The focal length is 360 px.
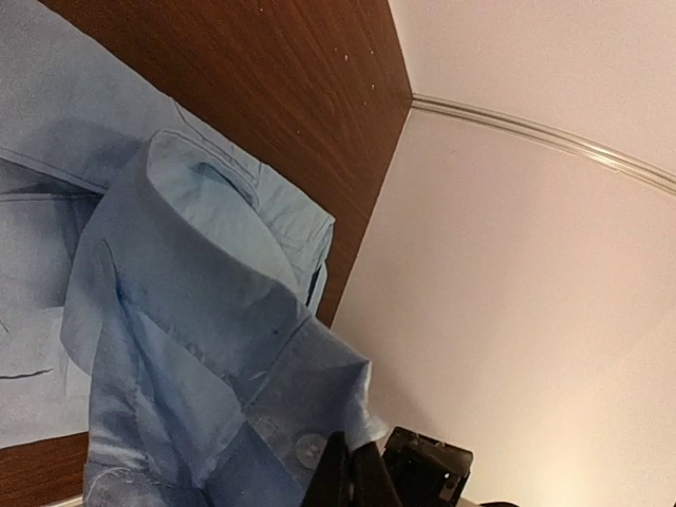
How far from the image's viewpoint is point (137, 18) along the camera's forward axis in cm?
16.1

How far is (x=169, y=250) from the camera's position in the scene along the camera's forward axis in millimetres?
162

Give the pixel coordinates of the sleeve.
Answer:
(190, 306)

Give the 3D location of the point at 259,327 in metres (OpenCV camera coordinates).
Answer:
(-0.037, 0.027, 0.144)

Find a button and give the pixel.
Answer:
(308, 446)

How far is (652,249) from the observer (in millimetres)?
590

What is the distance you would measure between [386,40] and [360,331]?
0.562 metres

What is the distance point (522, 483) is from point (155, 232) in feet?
2.617

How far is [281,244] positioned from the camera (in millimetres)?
406

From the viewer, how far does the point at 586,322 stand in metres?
0.616

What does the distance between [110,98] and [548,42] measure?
1.988 ft

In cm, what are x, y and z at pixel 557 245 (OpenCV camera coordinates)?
(44.2, -3.9, 65.9)

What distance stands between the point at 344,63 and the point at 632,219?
68.9cm

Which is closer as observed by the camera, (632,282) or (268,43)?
(268,43)

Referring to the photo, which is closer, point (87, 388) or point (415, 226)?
point (87, 388)

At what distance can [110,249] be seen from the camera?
0.562 ft

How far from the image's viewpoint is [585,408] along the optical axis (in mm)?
586

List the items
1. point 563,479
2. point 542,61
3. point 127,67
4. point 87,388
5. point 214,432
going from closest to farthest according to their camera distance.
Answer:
point 214,432, point 127,67, point 87,388, point 542,61, point 563,479

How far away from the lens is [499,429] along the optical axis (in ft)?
2.074
